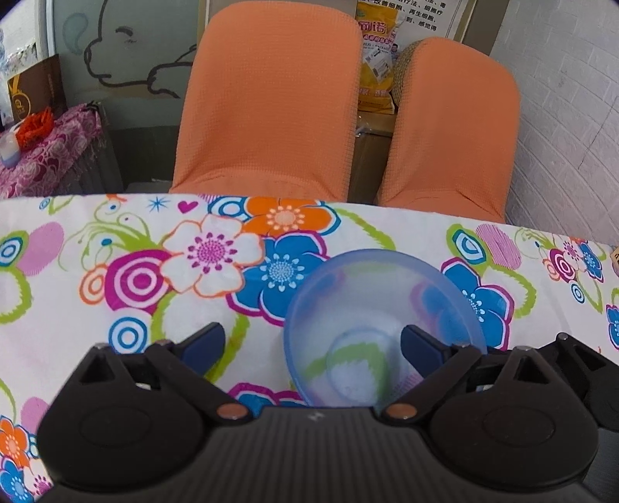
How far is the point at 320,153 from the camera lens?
0.56 metres

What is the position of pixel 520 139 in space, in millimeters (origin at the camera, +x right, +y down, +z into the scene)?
(665, -389, 727)

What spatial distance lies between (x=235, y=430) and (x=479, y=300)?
202mm

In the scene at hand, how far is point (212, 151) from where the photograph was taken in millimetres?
564

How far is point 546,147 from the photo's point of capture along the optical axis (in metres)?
0.61

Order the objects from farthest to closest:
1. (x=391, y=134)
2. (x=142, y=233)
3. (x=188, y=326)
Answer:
1. (x=391, y=134)
2. (x=142, y=233)
3. (x=188, y=326)

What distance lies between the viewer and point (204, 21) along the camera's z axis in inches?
26.20

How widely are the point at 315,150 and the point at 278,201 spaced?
38.2cm

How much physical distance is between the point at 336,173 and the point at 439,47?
39.3 centimetres

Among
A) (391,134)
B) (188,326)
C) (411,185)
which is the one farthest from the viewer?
(391,134)

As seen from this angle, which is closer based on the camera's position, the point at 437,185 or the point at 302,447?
the point at 302,447

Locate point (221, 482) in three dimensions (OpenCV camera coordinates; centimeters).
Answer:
(-1.8, 4.0, 3.8)

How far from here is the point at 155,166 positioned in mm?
1149

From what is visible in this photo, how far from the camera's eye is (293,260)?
0.19 metres

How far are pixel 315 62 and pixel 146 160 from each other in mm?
1031

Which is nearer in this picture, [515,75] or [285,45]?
[285,45]

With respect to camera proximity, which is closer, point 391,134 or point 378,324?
point 378,324

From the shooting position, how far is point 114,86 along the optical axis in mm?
825

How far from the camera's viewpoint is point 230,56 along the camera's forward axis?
0.45m

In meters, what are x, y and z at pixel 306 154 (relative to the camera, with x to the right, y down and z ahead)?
(-0.027, -0.213, 0.570)

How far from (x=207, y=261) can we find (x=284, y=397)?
9.8 centimetres

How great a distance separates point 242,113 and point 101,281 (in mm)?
484

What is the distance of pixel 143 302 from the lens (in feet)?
0.50
